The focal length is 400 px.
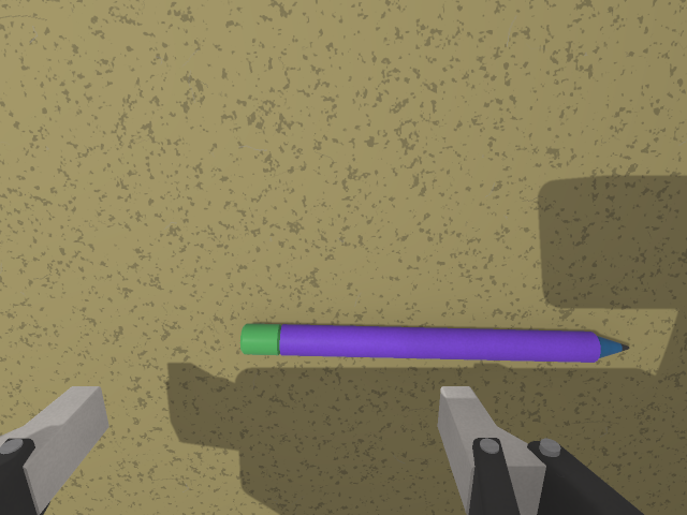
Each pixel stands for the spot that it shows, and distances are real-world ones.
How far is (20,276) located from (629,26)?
0.23m

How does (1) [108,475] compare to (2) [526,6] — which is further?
(1) [108,475]

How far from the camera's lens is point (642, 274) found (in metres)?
0.15

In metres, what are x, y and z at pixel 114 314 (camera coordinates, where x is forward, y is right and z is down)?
(0.154, -0.088, 0.022)

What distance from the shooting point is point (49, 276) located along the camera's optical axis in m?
0.15

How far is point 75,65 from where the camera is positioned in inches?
5.12

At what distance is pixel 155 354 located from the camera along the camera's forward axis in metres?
0.16

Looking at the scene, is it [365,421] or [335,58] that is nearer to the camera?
[335,58]

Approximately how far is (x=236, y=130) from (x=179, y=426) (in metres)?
0.12

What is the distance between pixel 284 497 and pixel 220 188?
0.14 m

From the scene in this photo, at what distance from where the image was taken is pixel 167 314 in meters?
0.15

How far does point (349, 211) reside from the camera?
0.469 feet

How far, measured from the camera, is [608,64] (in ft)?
0.43

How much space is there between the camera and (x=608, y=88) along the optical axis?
132 millimetres

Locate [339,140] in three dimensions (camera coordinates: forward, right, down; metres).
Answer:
(0.136, -0.001, -0.040)

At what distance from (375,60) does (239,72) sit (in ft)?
0.14
